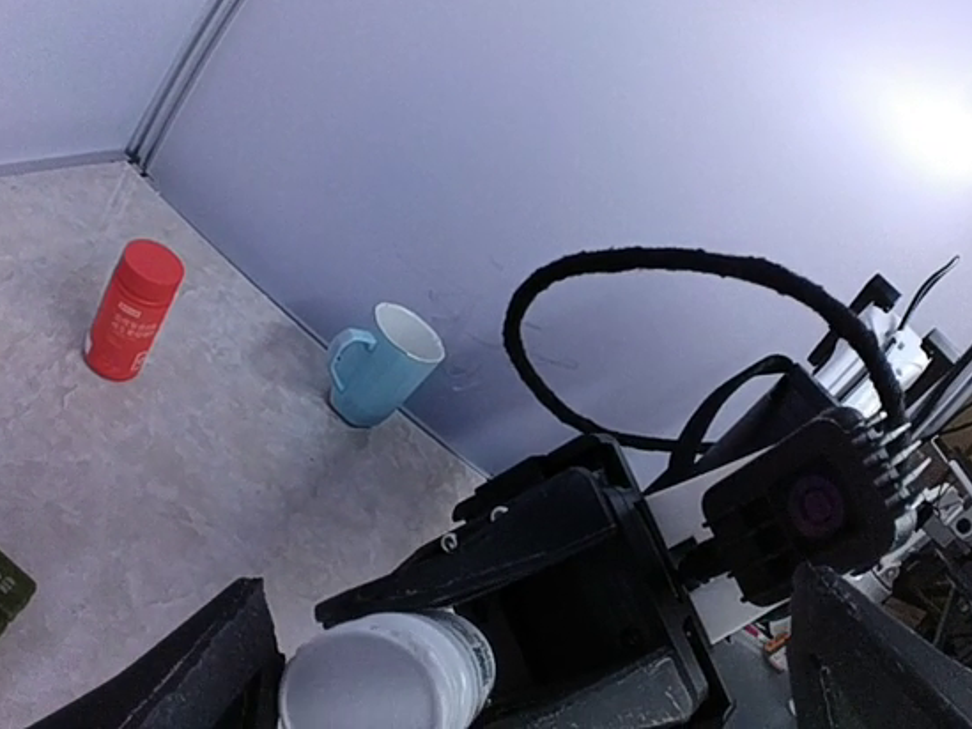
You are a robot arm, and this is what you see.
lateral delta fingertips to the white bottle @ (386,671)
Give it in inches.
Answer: Just about 0.9 inches left.
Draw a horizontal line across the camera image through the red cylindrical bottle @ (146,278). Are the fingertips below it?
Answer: Yes.
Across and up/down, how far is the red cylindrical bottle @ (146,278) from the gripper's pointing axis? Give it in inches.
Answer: Go 10.5 inches left and 2.6 inches down.
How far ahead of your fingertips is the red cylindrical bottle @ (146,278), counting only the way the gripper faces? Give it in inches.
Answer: The red cylindrical bottle @ (146,278): 11.7 inches.
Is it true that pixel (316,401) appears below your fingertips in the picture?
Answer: No.
